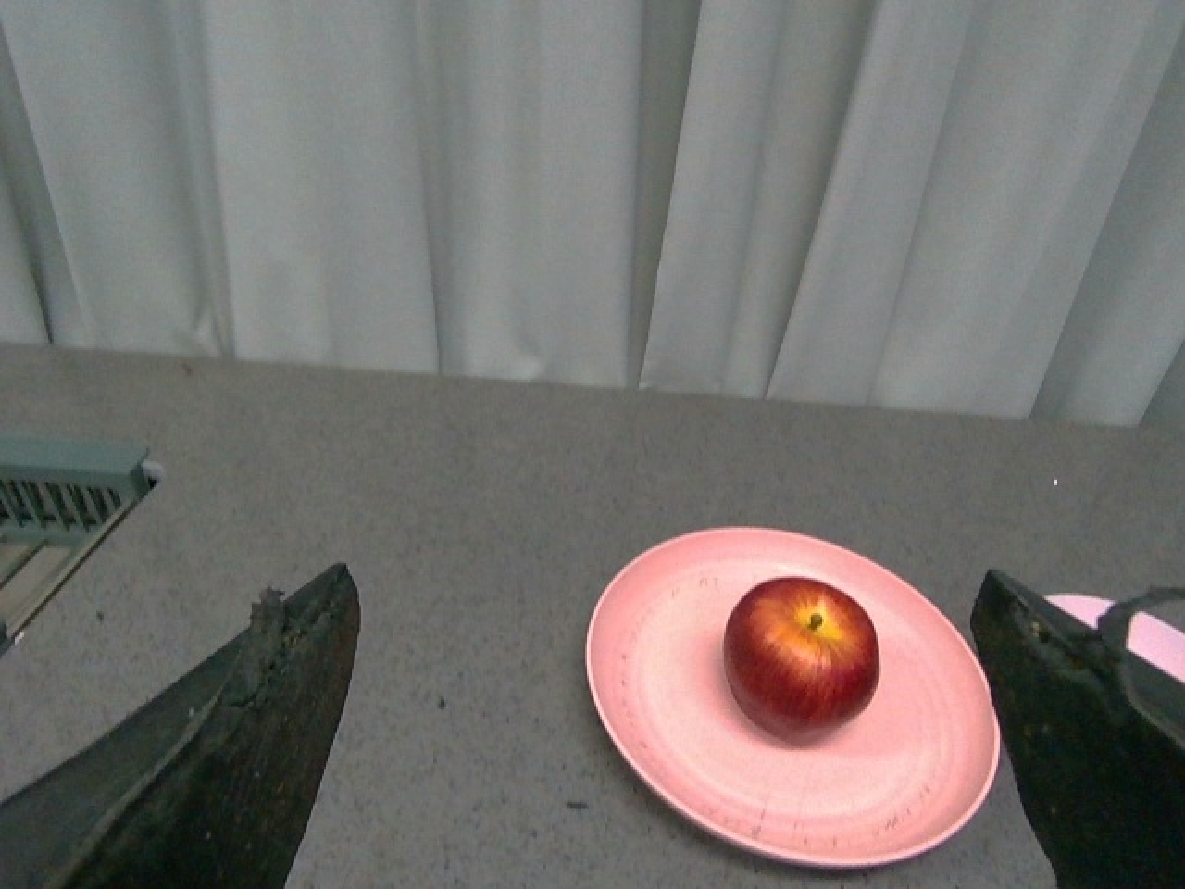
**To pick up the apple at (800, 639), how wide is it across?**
8.0 cm

